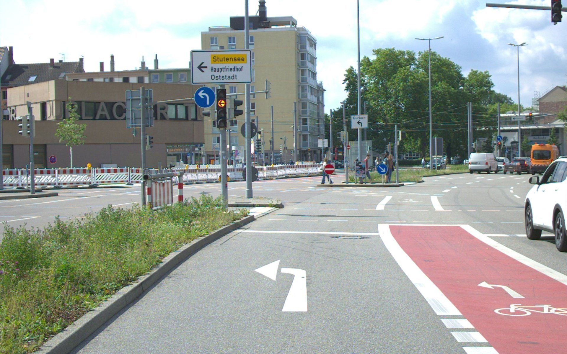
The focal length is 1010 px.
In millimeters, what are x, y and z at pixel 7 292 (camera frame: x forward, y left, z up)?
(8969, 2431, -1047)

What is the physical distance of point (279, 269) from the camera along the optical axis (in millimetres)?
13687

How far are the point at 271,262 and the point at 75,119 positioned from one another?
55292 millimetres

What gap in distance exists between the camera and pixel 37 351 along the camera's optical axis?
714cm

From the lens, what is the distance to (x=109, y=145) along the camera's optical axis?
76458mm

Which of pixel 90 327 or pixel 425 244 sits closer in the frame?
pixel 90 327

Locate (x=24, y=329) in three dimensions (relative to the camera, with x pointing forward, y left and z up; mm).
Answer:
(7777, 1978, -1189)

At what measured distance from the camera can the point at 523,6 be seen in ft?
88.8

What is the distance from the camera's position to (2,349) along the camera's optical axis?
6796mm

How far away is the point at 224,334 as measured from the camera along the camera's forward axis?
8844mm

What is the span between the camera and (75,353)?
7.68 metres

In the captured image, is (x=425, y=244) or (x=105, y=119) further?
(x=105, y=119)

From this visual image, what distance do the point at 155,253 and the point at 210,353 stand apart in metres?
5.68

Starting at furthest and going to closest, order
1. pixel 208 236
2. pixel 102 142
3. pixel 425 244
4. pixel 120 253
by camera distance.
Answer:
pixel 102 142, pixel 425 244, pixel 208 236, pixel 120 253

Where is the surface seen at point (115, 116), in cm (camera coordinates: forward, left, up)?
(7691, 1262, 429)

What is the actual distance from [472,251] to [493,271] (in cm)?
313

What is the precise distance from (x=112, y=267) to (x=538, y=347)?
16.7 ft

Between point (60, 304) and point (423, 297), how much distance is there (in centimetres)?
403

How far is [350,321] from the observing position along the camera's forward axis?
9.46m

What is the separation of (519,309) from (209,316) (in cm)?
316

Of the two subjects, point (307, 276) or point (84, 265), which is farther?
point (307, 276)

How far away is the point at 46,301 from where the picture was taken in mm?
9327

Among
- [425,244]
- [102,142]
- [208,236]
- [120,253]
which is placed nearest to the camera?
[120,253]
